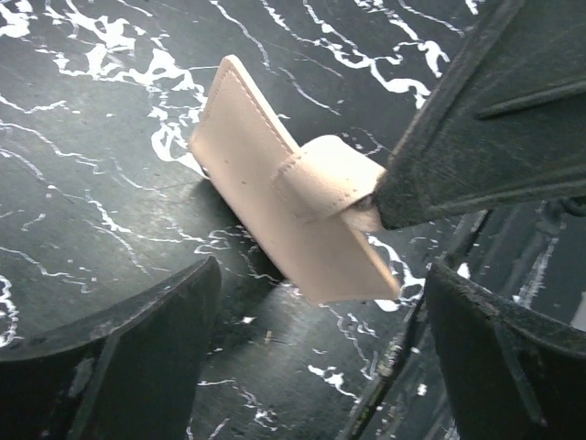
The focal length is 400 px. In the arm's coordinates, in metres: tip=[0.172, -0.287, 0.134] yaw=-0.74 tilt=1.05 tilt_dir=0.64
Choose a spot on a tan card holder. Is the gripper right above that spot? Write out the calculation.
Tan card holder: at (293, 188)
Going straight down, the gripper lands at: (263, 275)
Offset right in the image ~ -0.020 m (measured in the arm's xy plane; from this camera angle, the point appears right of the landing spot)
Offset up in the image ~ 0.021 m
Image right, in the arm's axes = (cos(yaw), sin(yaw)) = (cos(-0.74), sin(-0.74)) = (0.738, -0.674)
Image up, in the arm's axes = (-sin(yaw), cos(yaw)) = (0.674, 0.738)
Move = offset right * image right + offset up * image up = -0.020 * (0.738, -0.674) + 0.021 * (0.674, 0.738) = (-0.001, 0.029) m
Goal = tip + move = (0.172, -0.287) + (-0.001, 0.029) = (0.171, -0.258) m
Length of the move = sqrt((-0.001)**2 + 0.029**2) = 0.029 m
Lined up (within 0.02 m)? 0.029 >= 0.02, so no
